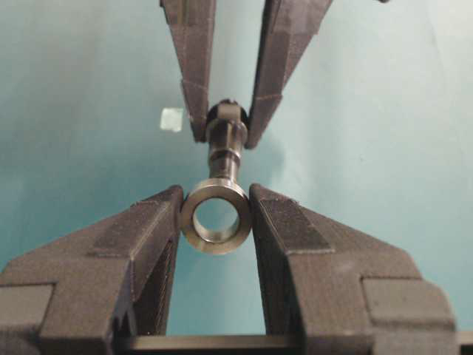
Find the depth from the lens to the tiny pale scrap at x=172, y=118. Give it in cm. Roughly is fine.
24 cm
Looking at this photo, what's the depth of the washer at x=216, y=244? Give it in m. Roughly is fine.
0.16 m
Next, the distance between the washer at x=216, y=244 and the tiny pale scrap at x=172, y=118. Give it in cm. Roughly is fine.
10 cm
